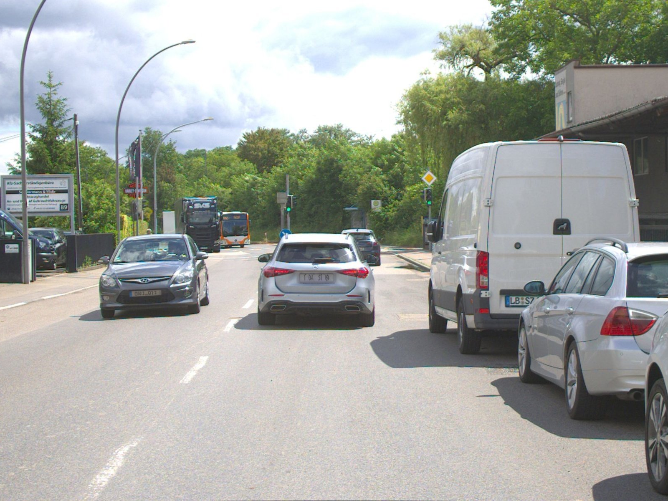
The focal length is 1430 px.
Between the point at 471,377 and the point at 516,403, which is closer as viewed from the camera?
the point at 516,403

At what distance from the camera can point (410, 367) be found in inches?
616

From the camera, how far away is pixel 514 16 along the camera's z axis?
78052 millimetres

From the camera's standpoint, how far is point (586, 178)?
16211mm

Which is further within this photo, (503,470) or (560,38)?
(560,38)

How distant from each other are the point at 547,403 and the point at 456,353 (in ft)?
15.8

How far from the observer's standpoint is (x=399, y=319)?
78.0 feet

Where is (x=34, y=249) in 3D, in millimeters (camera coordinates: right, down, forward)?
(-8853, -38, 42261)

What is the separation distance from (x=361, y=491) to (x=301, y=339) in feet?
36.0

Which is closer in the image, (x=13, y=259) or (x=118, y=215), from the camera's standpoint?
(x=13, y=259)

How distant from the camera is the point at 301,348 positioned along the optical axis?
17860 millimetres

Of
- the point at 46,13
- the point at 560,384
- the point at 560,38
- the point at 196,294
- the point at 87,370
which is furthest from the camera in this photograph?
the point at 560,38

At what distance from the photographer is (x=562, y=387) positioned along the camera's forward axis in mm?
13735

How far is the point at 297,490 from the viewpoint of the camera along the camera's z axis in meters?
8.23

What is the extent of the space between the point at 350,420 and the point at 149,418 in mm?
1581

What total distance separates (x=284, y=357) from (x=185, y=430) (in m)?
5.86

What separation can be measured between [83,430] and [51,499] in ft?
8.95

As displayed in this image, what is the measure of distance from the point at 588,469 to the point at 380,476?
141 centimetres

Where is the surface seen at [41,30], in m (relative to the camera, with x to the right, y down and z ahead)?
(-8.60, -6.42, 42.01)

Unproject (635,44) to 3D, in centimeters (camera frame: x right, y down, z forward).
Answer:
(1513, -1028, 7191)

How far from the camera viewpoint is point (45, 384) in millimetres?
13931

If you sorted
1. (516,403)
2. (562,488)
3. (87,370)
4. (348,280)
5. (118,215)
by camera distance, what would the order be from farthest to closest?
(118,215) → (348,280) → (87,370) → (516,403) → (562,488)

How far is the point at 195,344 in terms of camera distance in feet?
60.1
